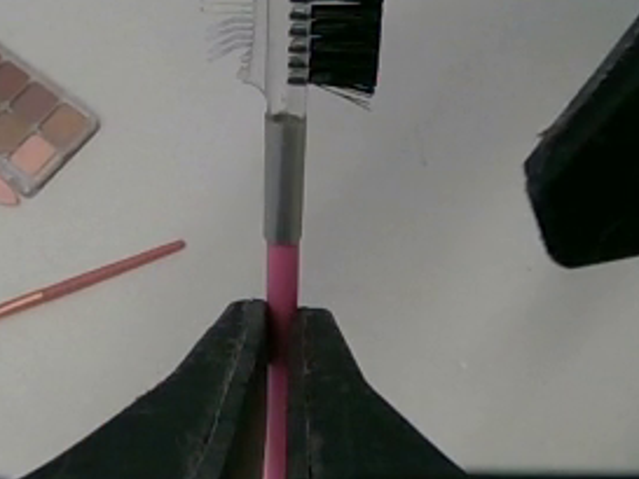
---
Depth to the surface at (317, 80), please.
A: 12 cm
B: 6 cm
A

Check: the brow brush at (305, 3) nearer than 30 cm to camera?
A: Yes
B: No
A

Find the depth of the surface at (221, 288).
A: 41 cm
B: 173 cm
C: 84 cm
A

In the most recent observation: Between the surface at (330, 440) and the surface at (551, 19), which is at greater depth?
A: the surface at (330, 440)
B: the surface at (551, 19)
B

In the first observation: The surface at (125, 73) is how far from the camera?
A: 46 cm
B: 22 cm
A

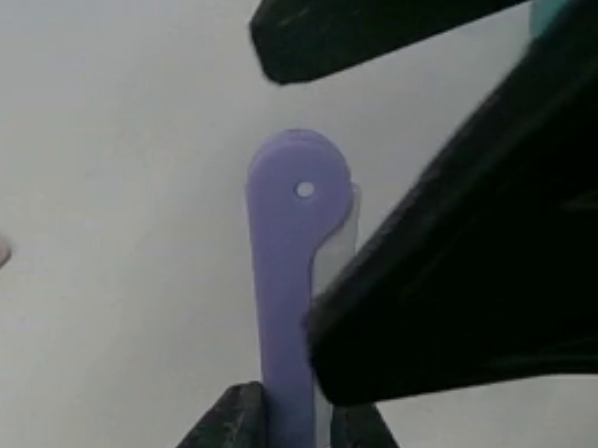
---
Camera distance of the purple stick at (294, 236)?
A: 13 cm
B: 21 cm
A

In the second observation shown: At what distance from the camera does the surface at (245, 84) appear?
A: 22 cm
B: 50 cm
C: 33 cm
B

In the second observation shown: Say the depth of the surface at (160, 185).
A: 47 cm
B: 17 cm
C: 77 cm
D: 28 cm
A

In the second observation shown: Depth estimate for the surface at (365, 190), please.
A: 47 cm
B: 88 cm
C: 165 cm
A

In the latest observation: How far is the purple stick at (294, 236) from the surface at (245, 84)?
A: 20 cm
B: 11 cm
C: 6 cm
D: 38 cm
D

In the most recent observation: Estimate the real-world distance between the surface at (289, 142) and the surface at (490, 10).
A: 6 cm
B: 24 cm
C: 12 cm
A

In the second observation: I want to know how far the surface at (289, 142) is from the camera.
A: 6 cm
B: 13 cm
B

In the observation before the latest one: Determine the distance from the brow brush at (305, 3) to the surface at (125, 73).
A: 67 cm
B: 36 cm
B

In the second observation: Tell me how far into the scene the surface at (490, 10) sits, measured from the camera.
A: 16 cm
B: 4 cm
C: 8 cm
A

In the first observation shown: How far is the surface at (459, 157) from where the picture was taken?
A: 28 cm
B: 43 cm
B

